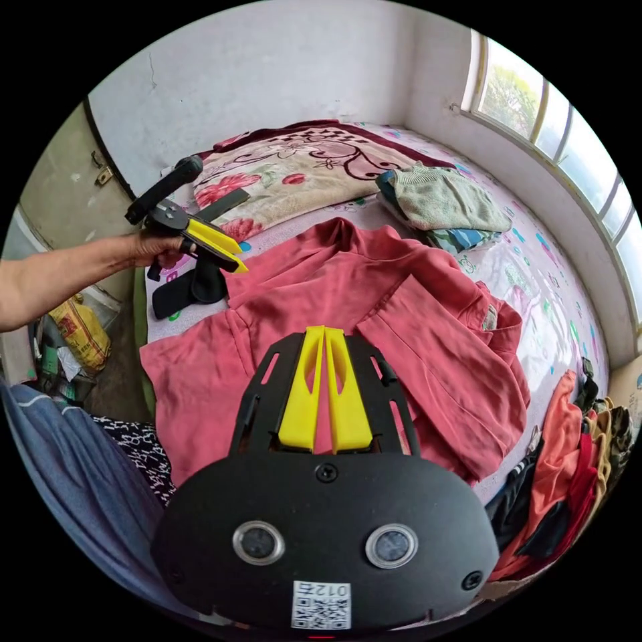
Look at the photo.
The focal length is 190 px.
How far into the scene is the surface at (245, 487), counting from the camera?
A: 3.9 cm B: 2.5 cm
Answer:
A
What's the difference between how far the surface at (254, 260) is and how far the surface at (372, 392) is from the camera?
A: 21.1 cm B: 70.1 cm C: 38.4 cm D: 11.6 cm
Answer:
C
So how far away from us is the surface at (228, 283) in this picture?
A: 72.5 cm B: 42.9 cm C: 15.1 cm D: 25.4 cm
Answer:
B
From this vantage point, how far off is the surface at (385, 430)?
A: 6.1 cm B: 4.0 cm C: 9.2 cm D: 13.8 cm
Answer:
A
Which is further off, the surface at (356, 315) or the surface at (305, 235)?
A: the surface at (305, 235) B: the surface at (356, 315)
Answer:
A
The surface at (254, 260) is how far from the surface at (356, 315)?
A: 14.8 cm B: 60.4 cm C: 29.9 cm
Answer:
C
Say how far the surface at (305, 235) is from the surface at (372, 392).
A: 52.3 cm B: 24.1 cm
Answer:
A
